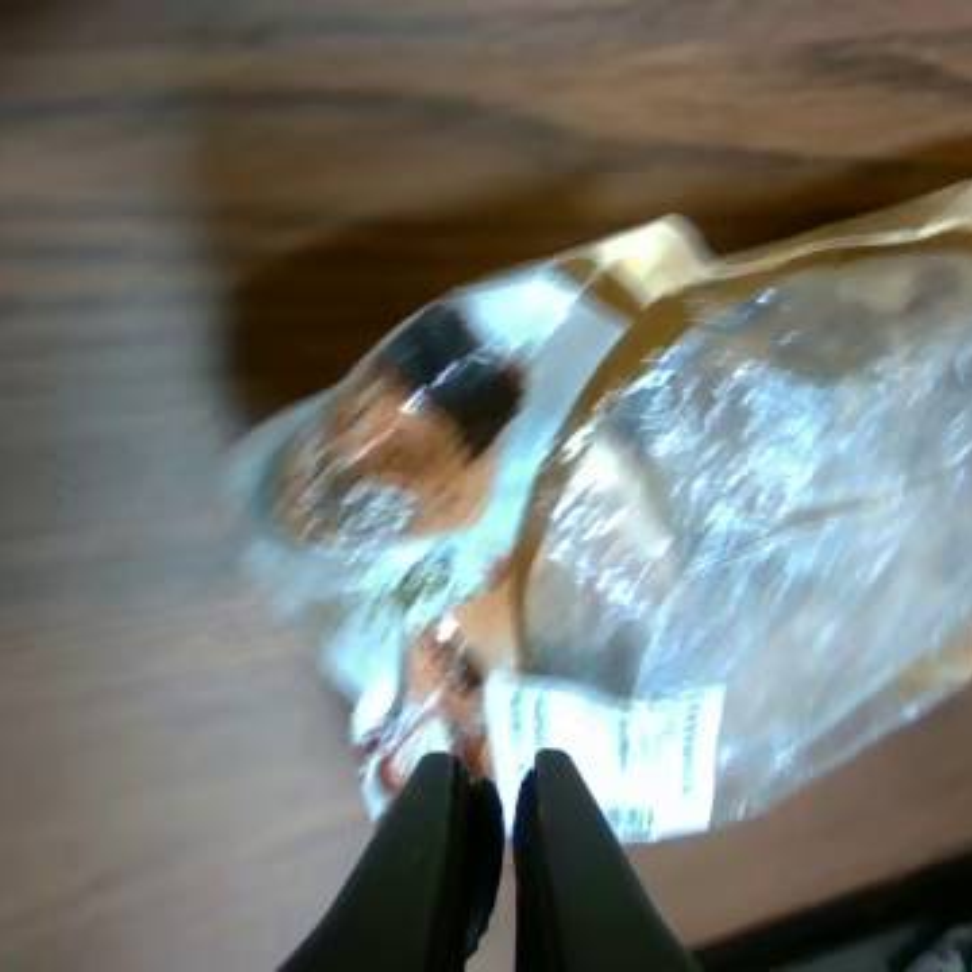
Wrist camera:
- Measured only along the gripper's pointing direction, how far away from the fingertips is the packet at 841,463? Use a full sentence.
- The packet at 841,463 lies ahead of the gripper tips, along the gripper axis, by 4.5 cm.
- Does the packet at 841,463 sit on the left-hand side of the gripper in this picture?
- Nope
